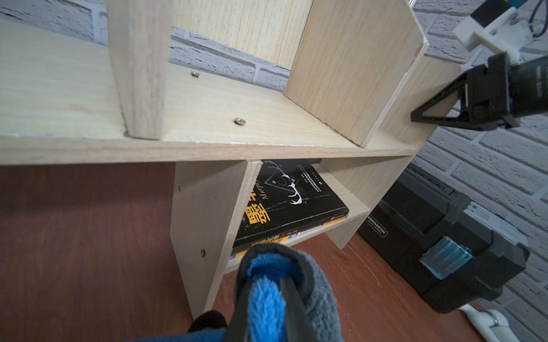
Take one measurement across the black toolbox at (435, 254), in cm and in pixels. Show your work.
Physical size ≈ 21.4 cm
Edges: (411, 285), (477, 203)
Size in pixels = √((477 − 411)² + (285 − 203)²) = 105 px
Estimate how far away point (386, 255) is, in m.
0.440
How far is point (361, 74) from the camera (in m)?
0.185
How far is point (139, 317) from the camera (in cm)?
22.0
